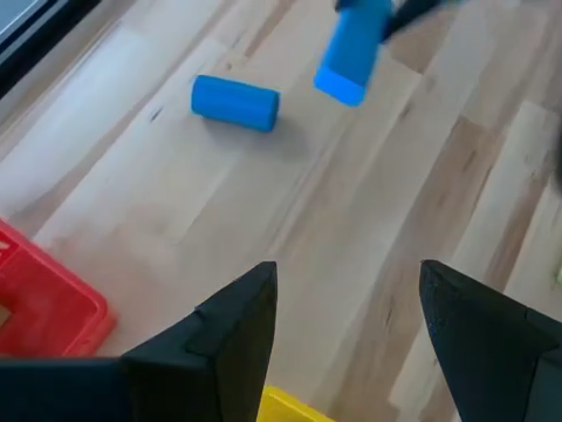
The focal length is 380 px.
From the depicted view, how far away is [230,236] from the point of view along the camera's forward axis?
0.282 m

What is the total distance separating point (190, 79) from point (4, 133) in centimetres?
14.5

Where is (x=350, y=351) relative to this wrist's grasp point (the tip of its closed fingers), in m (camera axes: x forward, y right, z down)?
(0.147, 0.027, 0.076)

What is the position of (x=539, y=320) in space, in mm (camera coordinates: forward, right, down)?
(65, 48, 20)

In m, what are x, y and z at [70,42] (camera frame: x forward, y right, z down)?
(0.335, -0.175, -0.141)

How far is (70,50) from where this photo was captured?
1.093 feet

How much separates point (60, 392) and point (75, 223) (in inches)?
11.00

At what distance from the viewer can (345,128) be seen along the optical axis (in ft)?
1.011

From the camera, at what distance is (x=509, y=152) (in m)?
0.299

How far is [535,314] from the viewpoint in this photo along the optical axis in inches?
2.67

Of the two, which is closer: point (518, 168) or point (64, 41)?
point (518, 168)

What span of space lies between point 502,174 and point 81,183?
1.079ft

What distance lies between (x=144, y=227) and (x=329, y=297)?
142 mm

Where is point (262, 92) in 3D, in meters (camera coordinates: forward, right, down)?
(0.286, -0.013, -0.089)

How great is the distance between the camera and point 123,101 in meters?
0.318

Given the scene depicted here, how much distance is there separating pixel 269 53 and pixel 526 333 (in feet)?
1.041

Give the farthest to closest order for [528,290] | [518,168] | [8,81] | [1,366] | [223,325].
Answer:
[8,81] → [518,168] → [528,290] → [223,325] → [1,366]

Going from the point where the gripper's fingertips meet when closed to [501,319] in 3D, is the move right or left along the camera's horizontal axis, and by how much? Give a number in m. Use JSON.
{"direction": "right", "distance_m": 0.020}

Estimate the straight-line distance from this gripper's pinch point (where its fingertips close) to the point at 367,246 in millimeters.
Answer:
175

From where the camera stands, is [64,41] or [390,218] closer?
[390,218]

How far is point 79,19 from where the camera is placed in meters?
0.341

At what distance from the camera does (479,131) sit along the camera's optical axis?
12.02 inches

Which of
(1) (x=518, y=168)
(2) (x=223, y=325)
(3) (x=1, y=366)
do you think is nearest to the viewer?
(3) (x=1, y=366)

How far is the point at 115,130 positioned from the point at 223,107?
8.9cm

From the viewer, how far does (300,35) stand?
337 mm

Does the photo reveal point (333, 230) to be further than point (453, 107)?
No

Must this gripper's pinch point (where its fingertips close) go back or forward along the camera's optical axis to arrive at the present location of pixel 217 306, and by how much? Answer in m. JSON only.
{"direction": "back", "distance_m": 0.030}
